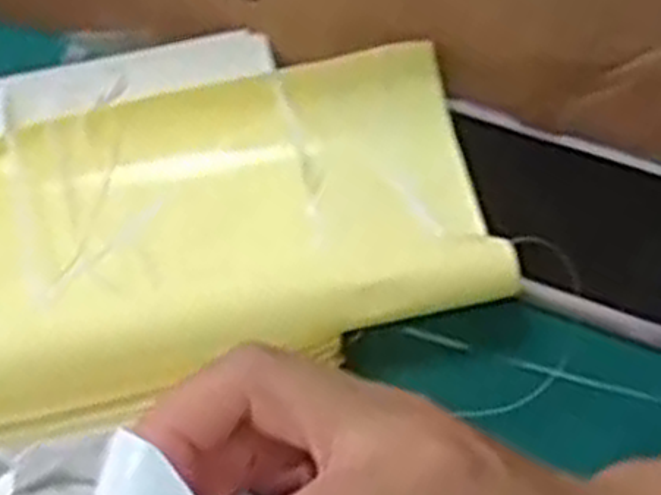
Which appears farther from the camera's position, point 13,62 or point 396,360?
point 13,62

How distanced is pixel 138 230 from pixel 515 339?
16.1 centimetres

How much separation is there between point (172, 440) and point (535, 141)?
0.297 m

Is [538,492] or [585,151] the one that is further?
[585,151]

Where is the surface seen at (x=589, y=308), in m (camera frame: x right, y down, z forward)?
(0.103, 0.024, 0.459)

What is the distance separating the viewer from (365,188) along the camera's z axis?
0.476 meters

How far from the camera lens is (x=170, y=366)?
1.446 feet

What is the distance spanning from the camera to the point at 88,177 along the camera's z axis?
0.487 m

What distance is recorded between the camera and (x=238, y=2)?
0.527m

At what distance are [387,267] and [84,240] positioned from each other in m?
0.128

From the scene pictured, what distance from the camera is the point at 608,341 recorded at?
0.461 m

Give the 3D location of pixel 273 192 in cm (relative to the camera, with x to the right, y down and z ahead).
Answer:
(-2.4, -2.3, 47.6)

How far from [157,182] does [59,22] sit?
5.38 inches

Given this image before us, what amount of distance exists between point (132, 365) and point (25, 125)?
0.419ft

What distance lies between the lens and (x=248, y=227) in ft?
1.544

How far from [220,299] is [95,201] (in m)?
0.074

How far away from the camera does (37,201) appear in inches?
18.97

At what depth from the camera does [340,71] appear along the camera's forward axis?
0.495 metres

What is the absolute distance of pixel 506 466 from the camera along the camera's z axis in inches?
10.41

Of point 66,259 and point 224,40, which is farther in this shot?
point 224,40

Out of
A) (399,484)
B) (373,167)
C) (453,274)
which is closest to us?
(399,484)

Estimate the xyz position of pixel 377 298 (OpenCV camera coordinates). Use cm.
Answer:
(1.8, 1.9, 43.6)

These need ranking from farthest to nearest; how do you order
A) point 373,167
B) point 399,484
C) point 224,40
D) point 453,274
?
point 224,40 > point 373,167 > point 453,274 > point 399,484
